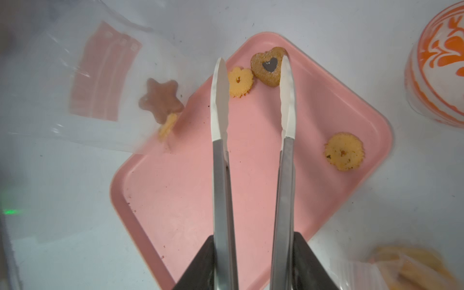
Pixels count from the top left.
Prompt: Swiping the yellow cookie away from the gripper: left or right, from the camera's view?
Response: Left.

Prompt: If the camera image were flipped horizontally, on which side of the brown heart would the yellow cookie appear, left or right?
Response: Right.

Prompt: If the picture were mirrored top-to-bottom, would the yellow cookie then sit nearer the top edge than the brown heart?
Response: Yes.

